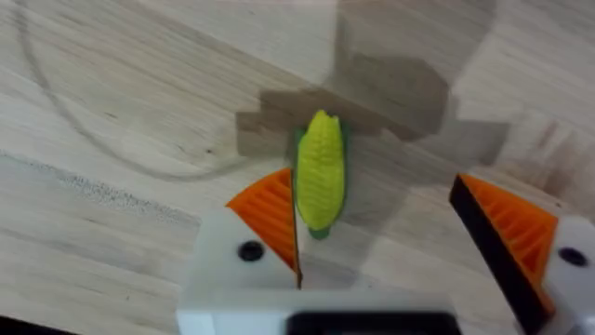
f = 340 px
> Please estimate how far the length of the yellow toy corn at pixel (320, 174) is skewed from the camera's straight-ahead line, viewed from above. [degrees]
About 4°
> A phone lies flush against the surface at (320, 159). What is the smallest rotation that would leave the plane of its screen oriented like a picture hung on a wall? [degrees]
About 73°
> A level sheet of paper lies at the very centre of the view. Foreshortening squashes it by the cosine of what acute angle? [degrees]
About 32°
